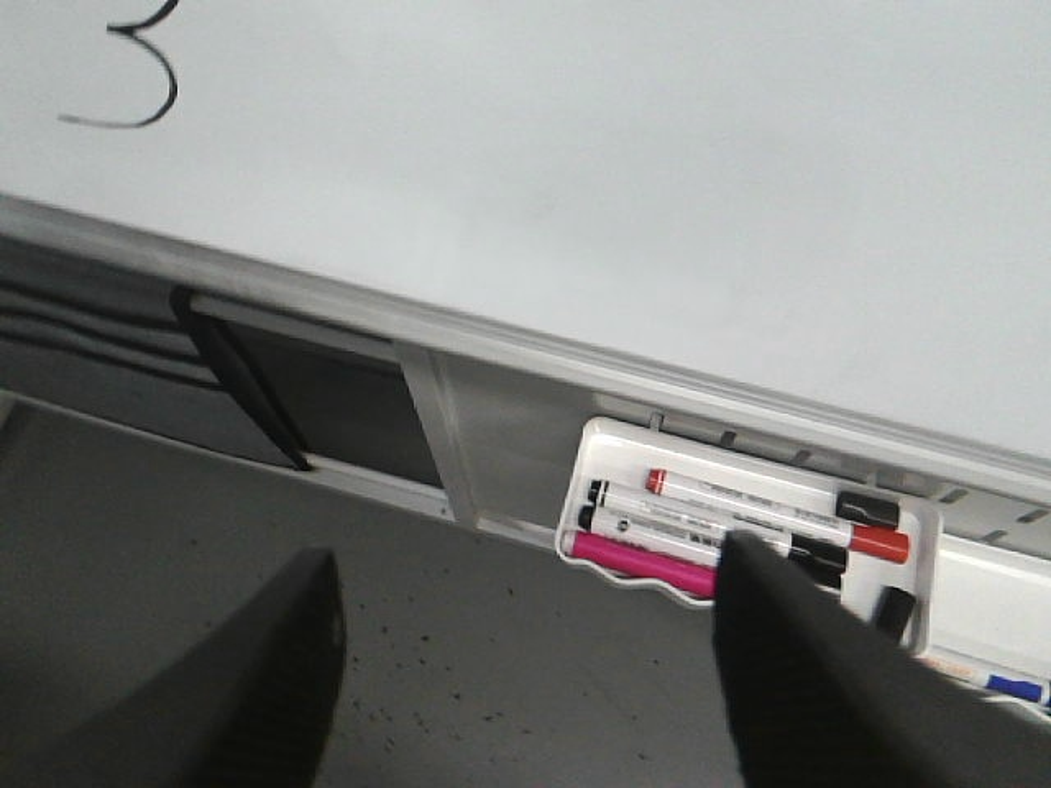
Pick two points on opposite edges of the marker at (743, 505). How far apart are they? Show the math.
Physical span ≈ 14.5 cm
Endpoints: (647, 479), (909, 550)
Span in the image = √((909 − 647)² + (550 − 479)²) = 271 px
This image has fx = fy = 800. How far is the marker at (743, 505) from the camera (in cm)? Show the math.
Distance from the camera = focal length × physical span / span in the image = 800 × 14.5 / 271 = 42.8 cm
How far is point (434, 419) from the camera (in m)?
0.52
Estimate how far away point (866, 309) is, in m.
0.29
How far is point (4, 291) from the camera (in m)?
0.53
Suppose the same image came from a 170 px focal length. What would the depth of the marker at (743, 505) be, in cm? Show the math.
Distance from the camera = focal length × physical span / span in the image = 170 × 14.5 / 271 = 9.1 cm
